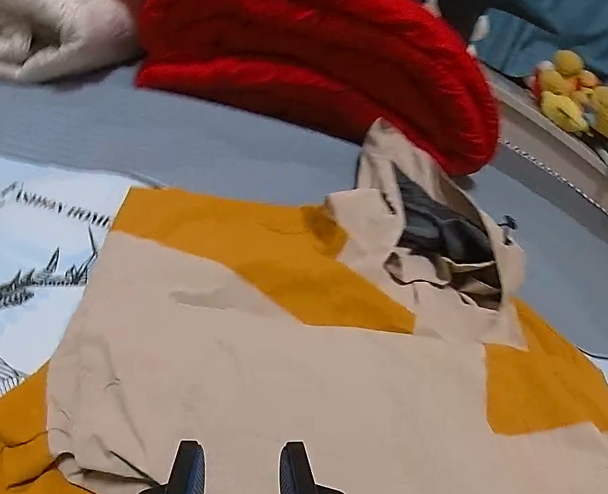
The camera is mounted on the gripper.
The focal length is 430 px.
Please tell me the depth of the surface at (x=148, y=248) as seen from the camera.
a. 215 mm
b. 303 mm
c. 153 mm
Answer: b.
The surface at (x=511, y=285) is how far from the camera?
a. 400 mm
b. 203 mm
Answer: a.
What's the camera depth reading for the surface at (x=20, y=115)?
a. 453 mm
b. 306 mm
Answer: a.
